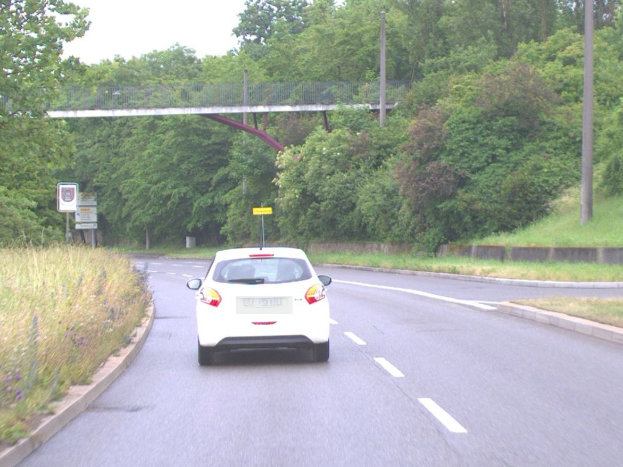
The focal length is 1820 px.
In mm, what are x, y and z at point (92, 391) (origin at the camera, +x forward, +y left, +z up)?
(17554, 2106, -1512)

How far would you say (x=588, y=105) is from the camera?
68206mm

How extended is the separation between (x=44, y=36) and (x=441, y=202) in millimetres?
34384

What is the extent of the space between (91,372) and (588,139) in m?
50.0

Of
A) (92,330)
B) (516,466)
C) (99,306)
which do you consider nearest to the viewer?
(516,466)

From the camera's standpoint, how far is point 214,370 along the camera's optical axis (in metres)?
21.5

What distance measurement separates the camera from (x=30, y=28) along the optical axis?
124 feet

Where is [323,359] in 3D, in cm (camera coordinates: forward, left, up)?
(2317, -15, -159)

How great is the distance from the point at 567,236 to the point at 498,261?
2.28 m

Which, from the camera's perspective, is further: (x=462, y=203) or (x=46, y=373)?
(x=462, y=203)

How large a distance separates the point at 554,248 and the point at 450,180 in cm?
1164

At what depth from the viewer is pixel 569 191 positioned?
6467 cm

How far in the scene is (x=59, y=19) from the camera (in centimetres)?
4006

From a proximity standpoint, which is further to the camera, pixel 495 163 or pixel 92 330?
pixel 495 163

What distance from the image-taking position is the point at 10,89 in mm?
39759

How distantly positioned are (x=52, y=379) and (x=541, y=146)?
174 ft

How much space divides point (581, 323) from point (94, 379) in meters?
12.6

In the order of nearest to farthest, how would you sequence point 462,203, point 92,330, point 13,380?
point 13,380 → point 92,330 → point 462,203

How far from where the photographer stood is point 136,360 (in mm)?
22346

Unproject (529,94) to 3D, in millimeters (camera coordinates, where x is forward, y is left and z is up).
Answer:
(68542, -8220, 5199)

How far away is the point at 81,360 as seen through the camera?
17.0 m

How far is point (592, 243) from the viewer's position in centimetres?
5185

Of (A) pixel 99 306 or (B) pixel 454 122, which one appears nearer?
(A) pixel 99 306
